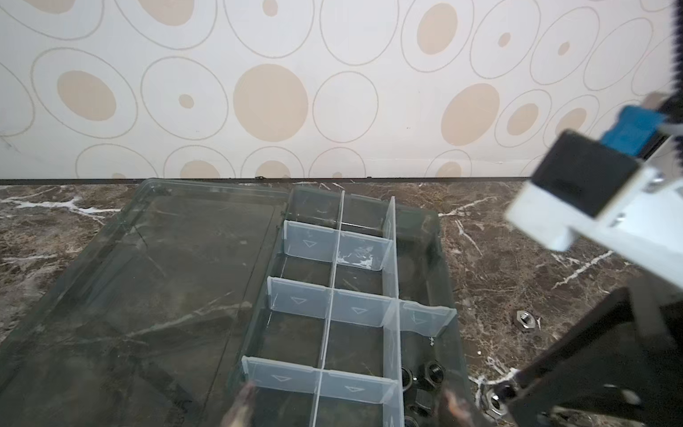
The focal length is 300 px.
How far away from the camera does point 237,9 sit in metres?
0.367

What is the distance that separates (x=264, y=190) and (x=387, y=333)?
0.806 feet

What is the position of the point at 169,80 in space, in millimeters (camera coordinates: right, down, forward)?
(-221, -159, 397)

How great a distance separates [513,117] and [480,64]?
0.437 feet

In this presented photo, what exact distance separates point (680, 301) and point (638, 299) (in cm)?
1.6

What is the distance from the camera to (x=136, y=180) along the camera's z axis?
446mm

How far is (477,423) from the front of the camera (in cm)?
7.0

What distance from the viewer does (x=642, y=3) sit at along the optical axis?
1.504ft

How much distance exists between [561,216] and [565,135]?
3.3 centimetres

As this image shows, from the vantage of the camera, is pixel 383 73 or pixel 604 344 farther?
pixel 383 73

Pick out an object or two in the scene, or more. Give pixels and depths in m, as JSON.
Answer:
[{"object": "dividers", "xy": [307, 244], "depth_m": 0.355}, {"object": "containers", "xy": [352, 344], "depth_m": 0.306}]

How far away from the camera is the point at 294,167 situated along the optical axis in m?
0.515

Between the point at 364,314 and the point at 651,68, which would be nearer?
the point at 364,314

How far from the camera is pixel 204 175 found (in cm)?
48.8

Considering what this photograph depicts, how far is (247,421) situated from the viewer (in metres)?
0.076

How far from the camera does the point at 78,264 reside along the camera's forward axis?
32.4cm

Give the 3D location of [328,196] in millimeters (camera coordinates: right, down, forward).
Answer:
(-17, -20, 398)

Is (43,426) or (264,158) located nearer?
(43,426)
